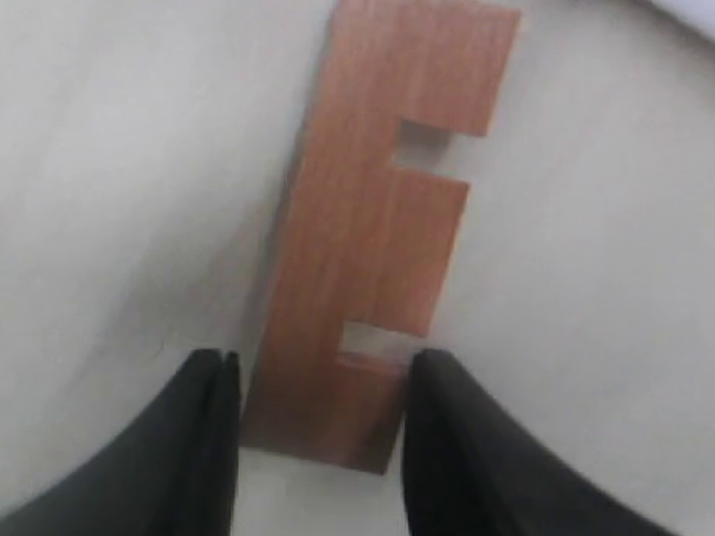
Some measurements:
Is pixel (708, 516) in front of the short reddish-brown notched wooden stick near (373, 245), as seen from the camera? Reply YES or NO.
NO
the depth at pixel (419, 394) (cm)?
Pixel (419, 394) sits about 11.7 cm away.
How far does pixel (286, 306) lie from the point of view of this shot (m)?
Its depth is about 0.121 m.
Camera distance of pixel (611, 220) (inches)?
Approximately 5.1 in.
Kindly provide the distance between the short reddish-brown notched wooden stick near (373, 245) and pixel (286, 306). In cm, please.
roughly 1.7 cm
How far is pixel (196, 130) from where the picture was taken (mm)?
122 mm, roughly.
